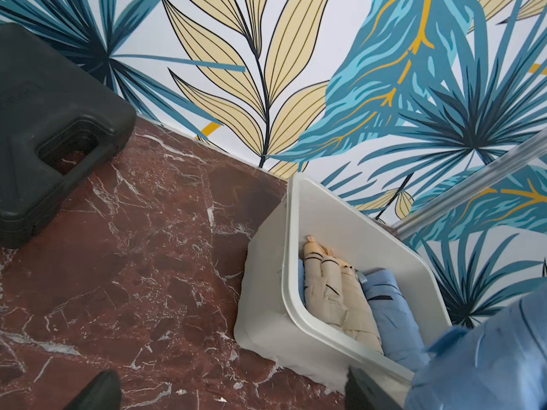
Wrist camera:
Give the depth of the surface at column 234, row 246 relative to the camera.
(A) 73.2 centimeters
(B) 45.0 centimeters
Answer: B
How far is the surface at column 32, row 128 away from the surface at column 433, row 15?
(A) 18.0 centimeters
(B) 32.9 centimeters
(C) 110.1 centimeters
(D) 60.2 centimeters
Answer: D
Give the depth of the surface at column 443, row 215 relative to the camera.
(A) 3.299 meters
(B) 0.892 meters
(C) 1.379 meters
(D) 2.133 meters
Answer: B
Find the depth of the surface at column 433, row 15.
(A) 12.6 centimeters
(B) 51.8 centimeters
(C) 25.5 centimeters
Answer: B
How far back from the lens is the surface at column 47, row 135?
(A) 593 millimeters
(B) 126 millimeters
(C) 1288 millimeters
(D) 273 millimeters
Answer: D
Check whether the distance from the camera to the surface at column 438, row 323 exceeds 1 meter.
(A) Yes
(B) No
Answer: B
